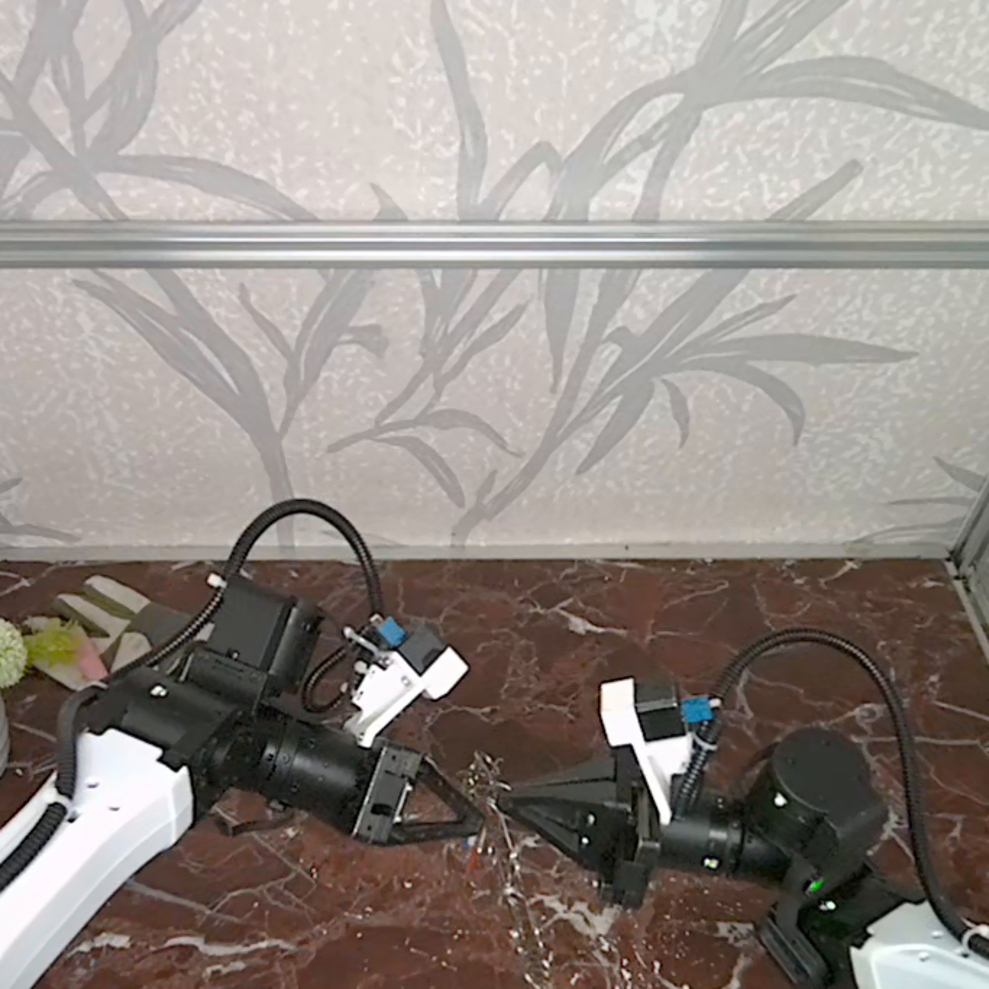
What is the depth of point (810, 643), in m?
0.661
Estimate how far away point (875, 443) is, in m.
1.180
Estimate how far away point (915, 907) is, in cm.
62.4
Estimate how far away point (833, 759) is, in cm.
62.9
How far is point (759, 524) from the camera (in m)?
1.275
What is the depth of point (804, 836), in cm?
63.3
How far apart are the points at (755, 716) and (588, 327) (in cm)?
42.9
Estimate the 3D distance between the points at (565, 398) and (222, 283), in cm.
37.3
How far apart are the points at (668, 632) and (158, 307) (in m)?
0.630
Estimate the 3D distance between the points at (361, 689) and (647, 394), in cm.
59.7
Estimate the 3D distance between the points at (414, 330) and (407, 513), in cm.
24.2
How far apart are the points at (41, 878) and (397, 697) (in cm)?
27.4
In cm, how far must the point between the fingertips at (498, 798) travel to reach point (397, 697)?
9.6
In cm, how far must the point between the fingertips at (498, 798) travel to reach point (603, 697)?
10.8
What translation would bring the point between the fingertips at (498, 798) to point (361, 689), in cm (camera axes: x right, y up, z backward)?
-9.1, 7.3, 1.0
